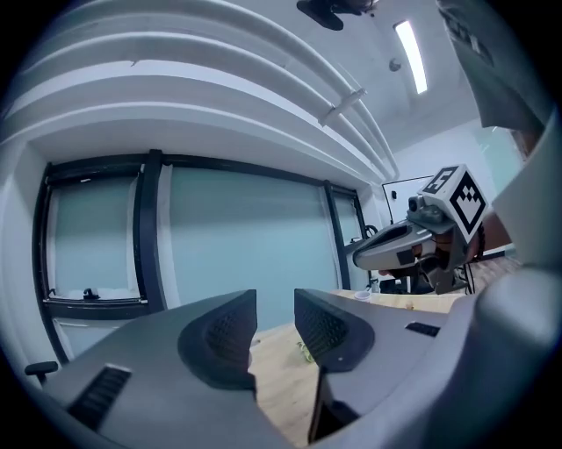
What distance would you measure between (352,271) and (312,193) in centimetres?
112.5

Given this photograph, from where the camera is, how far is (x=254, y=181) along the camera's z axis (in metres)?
1.019

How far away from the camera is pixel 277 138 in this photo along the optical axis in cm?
77.7

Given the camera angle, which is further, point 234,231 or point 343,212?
point 343,212

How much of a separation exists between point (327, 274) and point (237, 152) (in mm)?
1360

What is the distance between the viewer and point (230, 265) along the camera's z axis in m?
0.801

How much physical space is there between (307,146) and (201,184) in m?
0.864

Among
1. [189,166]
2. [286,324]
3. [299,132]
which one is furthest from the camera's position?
[299,132]

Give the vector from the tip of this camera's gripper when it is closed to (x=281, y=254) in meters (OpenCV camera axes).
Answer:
(0.019, 0.180, 0.917)

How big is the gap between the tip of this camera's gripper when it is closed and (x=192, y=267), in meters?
0.785

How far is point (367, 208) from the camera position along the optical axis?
183.6 centimetres

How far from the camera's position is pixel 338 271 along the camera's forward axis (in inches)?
53.57

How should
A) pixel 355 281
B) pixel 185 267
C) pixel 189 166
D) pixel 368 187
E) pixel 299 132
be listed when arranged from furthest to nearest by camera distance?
pixel 368 187, pixel 355 281, pixel 299 132, pixel 189 166, pixel 185 267

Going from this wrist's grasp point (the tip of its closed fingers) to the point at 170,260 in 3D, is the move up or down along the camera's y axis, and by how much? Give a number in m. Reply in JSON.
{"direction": "down", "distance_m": 0.143}

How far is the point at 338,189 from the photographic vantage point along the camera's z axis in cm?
162.1

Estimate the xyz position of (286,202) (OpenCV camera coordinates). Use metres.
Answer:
(0.078, -0.208, 1.165)

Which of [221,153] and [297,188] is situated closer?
[221,153]

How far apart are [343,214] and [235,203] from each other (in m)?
1.443

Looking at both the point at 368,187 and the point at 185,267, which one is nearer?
the point at 185,267

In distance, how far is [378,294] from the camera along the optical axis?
580mm

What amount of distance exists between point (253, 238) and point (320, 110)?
1.041 meters

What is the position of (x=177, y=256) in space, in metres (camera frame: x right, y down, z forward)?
(-0.574, 0.180, 0.643)

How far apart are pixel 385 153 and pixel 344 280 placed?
1.772 meters

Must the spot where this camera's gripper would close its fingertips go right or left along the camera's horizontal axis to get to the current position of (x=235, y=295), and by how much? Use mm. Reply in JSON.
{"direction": "left", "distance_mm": 37}

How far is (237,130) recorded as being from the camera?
0.614 m

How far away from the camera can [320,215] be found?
1398mm

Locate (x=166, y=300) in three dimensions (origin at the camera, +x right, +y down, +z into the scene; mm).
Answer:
(-612, 414, 538)
